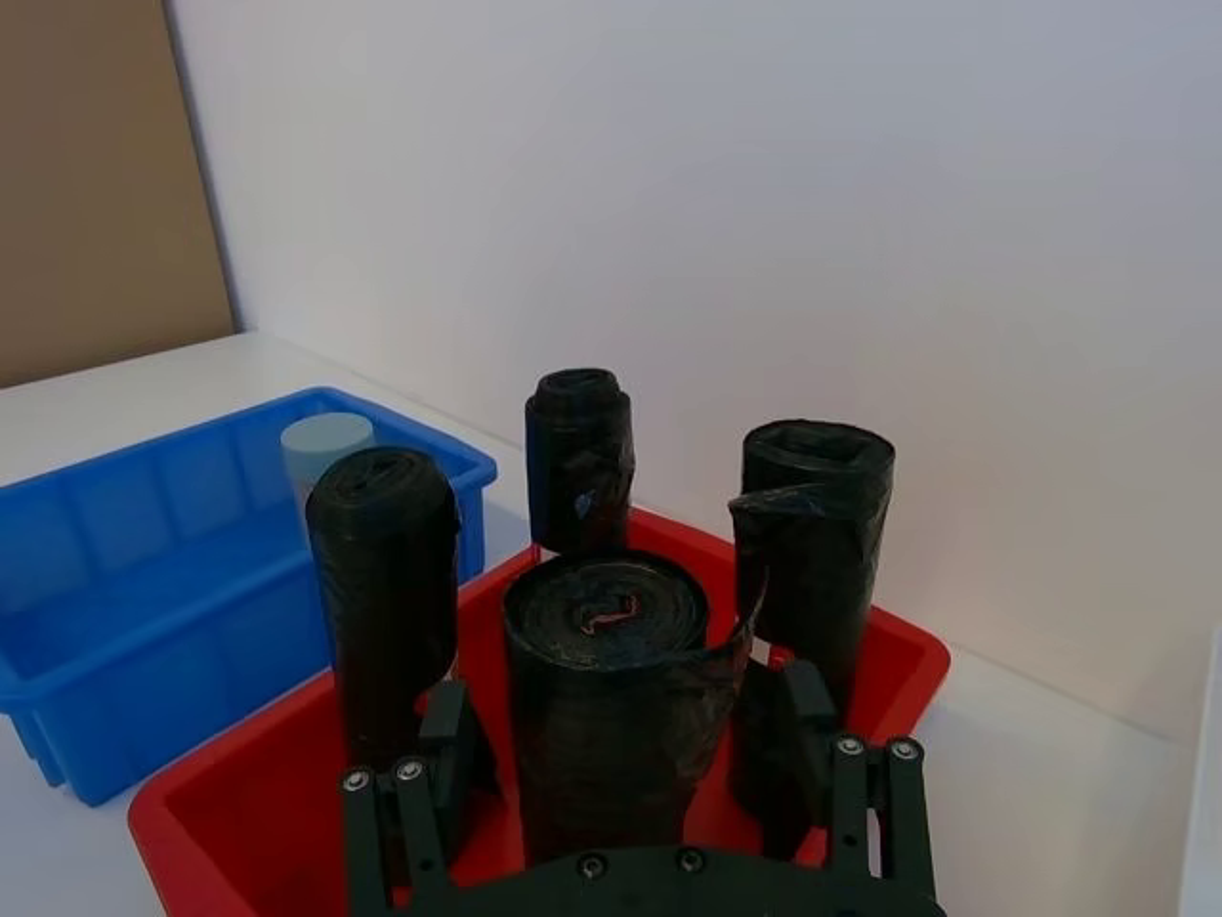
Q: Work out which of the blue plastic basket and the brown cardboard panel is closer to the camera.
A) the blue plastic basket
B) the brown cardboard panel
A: A)
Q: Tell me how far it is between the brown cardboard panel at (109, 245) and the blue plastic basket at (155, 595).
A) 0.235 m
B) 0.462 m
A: B)
